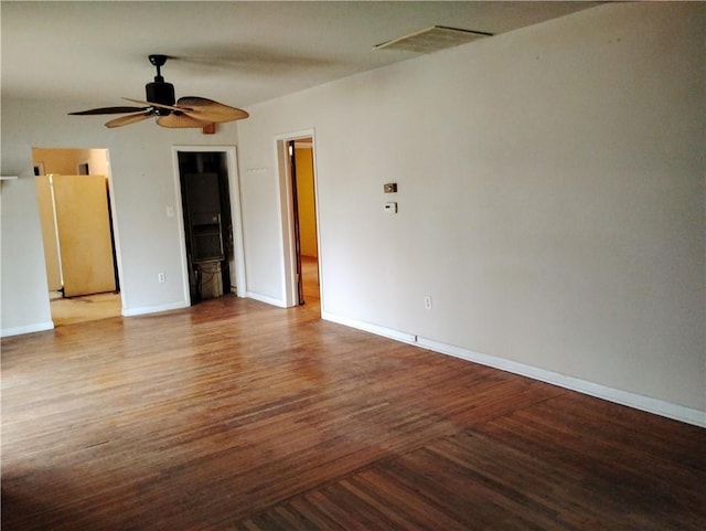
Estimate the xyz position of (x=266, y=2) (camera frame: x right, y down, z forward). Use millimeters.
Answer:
(-446, -1352, 2826)

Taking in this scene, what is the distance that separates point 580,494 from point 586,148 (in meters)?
1.99

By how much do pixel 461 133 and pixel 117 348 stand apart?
3.60 meters

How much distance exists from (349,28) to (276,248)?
136 inches

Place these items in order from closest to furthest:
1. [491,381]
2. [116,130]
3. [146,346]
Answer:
[491,381] → [146,346] → [116,130]

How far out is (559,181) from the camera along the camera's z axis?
3.50 m

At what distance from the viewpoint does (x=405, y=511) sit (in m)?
2.38

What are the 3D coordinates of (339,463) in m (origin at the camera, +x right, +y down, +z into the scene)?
(-0.07, 1.01, 2.81)

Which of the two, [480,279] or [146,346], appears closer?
[480,279]

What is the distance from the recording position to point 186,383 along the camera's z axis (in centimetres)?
407

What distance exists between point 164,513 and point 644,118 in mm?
3174

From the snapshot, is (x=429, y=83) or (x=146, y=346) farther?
(x=146, y=346)

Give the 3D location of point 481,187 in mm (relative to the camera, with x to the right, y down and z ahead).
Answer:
(934, -569, 3986)

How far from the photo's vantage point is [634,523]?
222cm

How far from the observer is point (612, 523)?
2230mm

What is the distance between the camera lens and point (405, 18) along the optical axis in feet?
10.6

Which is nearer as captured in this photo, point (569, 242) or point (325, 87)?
point (569, 242)

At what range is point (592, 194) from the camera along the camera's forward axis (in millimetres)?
3332

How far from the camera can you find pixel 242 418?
3.40 m

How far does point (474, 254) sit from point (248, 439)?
6.91 feet

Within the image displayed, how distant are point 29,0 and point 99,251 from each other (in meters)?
5.69

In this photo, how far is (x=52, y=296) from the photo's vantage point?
7785 mm

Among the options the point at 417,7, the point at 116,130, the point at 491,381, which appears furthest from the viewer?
the point at 116,130
